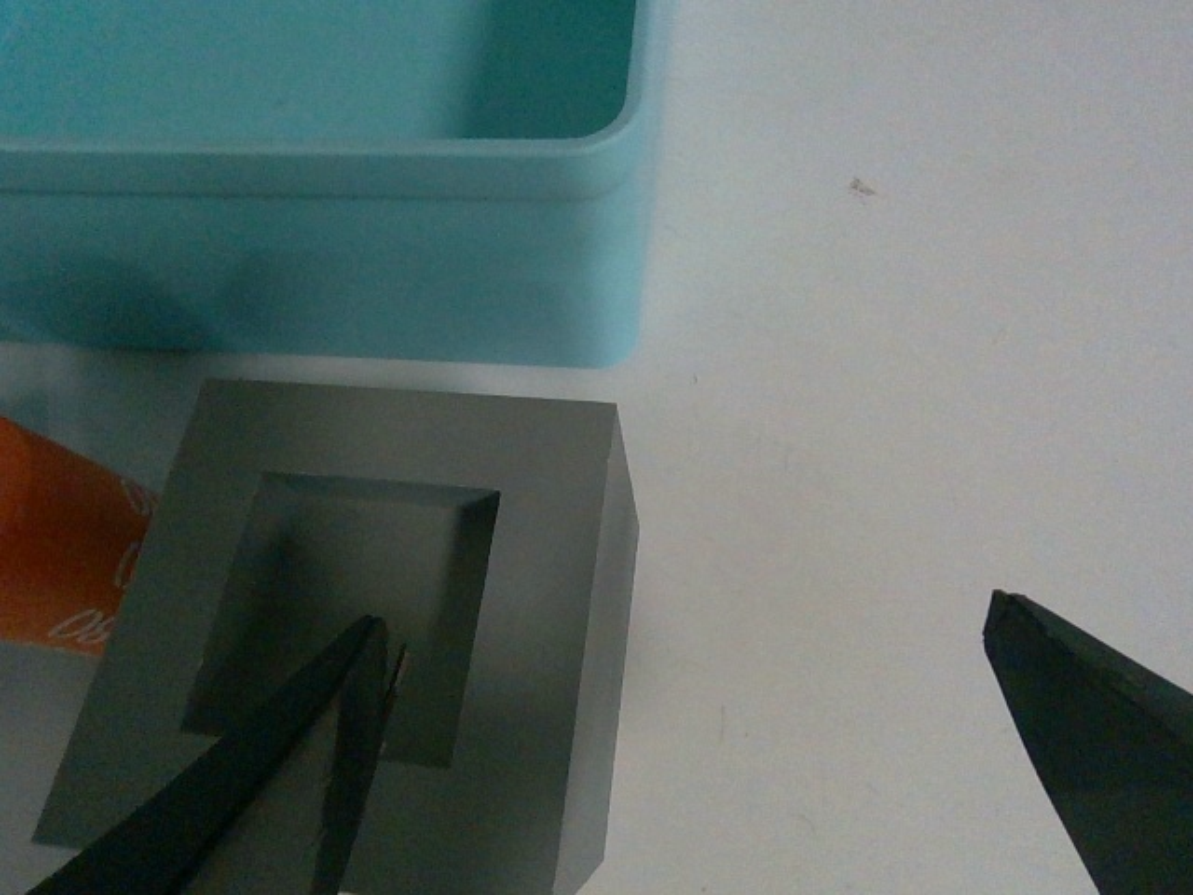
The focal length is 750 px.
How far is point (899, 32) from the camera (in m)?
0.30
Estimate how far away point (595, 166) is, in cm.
15.1
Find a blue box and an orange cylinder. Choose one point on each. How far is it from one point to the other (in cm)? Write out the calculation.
Blue box: at (412, 178), depth: about 15.6 cm
Orange cylinder: at (71, 517), depth: about 16.4 cm
Offset across the image: about 10.7 cm
Depth offset = 16.4 - 15.6 = 0.8 cm
Distance = sqrt(offset across the image^2 + depth offset^2) = sqrt(10.7^2 + 0.8^2) = 10.7 cm
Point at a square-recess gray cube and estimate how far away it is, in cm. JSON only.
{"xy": [470, 521], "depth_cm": 15.2}
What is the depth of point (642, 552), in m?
0.22
